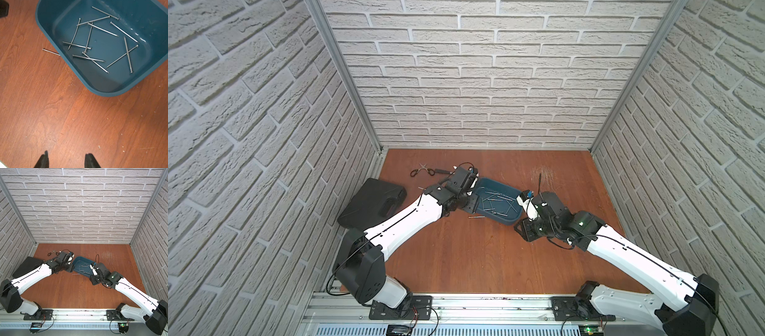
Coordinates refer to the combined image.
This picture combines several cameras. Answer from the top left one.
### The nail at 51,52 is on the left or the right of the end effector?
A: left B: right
A: left

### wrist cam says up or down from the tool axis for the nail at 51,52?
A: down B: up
B: up

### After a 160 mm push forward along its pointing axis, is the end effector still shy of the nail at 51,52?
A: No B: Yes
B: Yes

